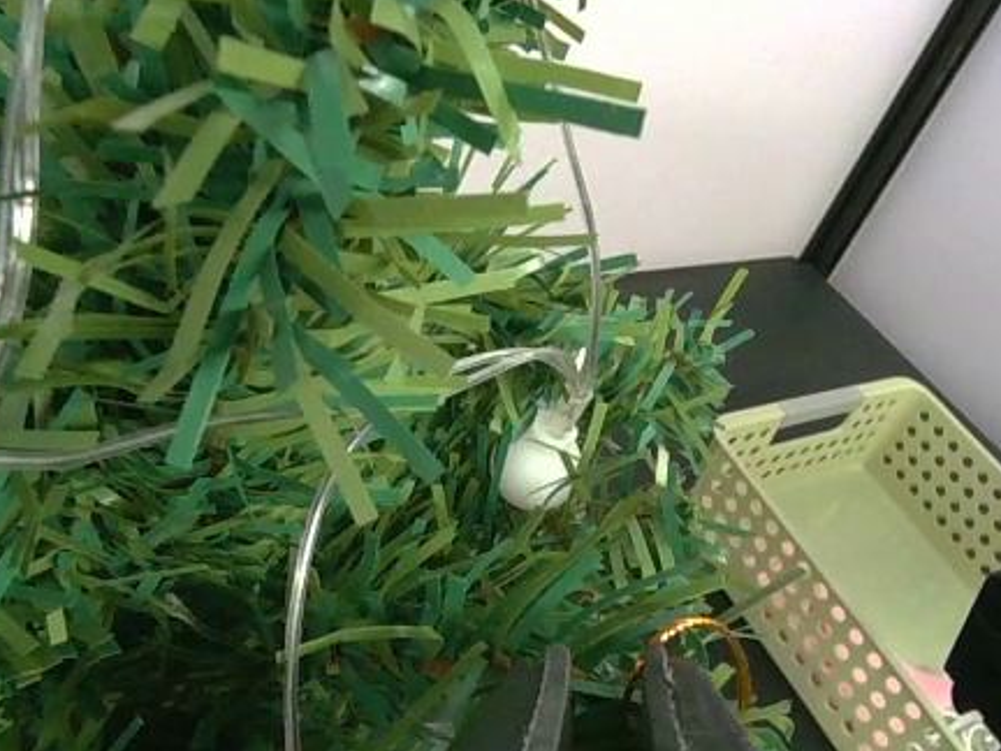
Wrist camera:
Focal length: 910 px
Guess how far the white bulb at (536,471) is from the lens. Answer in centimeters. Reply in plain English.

14.4 centimetres or so.

